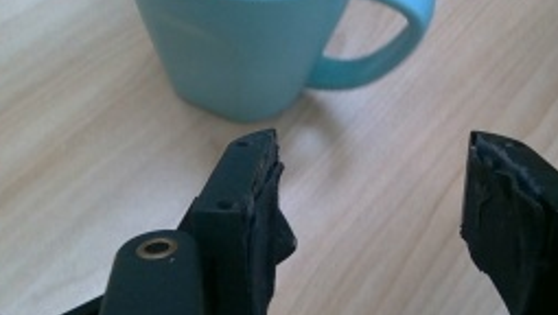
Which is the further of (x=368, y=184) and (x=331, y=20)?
(x=368, y=184)

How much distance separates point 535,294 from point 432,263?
0.475ft

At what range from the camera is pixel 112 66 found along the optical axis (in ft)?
0.775

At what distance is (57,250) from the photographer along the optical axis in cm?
20.2

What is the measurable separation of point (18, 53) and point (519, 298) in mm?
236

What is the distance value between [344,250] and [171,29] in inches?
4.62

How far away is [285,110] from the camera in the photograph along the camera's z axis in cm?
23.6

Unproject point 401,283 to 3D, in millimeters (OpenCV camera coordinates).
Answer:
(55, 57, 209)

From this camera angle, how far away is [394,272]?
211mm

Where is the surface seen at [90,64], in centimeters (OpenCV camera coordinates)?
(-8.9, -4.4, 23.6)

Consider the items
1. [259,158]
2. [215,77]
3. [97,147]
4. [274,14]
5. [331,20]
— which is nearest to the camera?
[259,158]

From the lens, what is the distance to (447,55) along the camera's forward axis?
0.855 feet

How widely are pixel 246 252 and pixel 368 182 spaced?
6.10 inches

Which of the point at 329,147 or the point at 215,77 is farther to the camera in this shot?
the point at 329,147

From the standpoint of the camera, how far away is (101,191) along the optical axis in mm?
213

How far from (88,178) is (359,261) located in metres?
0.124

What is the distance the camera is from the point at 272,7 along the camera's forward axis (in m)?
0.144

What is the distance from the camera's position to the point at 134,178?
216 millimetres

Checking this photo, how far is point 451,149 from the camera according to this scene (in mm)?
238

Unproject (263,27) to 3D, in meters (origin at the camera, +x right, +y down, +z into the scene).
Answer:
(-0.005, -0.042, 0.154)

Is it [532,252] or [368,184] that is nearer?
[532,252]

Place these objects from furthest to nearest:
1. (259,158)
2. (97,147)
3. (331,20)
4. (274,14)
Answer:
(97,147) → (331,20) → (274,14) → (259,158)

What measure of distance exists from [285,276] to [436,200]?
0.083m
